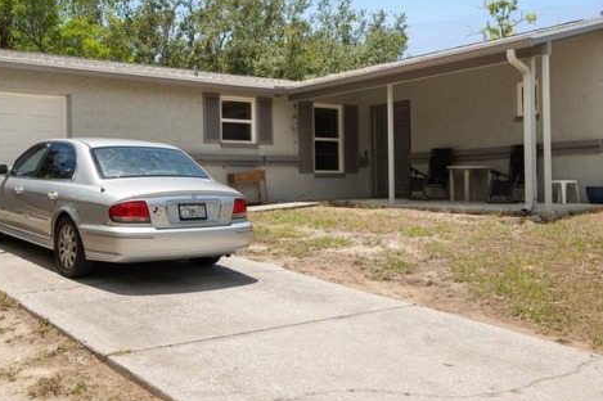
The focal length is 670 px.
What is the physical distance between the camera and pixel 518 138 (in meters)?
14.4

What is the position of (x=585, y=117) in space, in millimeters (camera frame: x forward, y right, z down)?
(13252, 5473, -1619)

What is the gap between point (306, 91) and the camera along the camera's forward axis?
16.1 meters

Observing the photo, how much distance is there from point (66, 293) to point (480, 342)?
12.0 ft

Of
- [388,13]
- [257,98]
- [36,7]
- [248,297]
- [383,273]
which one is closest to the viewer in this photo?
[248,297]

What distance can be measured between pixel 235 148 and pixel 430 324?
10392 mm

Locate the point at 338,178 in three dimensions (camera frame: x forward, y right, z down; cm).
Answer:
(1758, 96, -60)

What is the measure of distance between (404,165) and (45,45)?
25980 mm

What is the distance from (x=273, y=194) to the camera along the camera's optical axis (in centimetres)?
1617

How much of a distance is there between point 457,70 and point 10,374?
1001cm

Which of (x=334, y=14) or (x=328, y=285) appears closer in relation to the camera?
(x=328, y=285)

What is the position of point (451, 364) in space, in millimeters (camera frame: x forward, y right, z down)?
(4794, 1039, 1135)

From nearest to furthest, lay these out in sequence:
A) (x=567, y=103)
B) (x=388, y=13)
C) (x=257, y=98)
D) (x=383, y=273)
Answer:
1. (x=383, y=273)
2. (x=567, y=103)
3. (x=257, y=98)
4. (x=388, y=13)

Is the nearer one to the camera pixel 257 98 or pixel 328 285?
pixel 328 285

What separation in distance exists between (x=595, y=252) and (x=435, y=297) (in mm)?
2851

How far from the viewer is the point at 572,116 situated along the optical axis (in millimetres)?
13450

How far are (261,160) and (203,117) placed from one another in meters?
1.79

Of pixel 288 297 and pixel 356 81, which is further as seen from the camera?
pixel 356 81

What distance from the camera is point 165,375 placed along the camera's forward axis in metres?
4.21

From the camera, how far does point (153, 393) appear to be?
13.1 ft

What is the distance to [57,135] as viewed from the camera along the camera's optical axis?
12924mm

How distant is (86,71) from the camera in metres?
12.8

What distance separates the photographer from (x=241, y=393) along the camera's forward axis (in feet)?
13.2
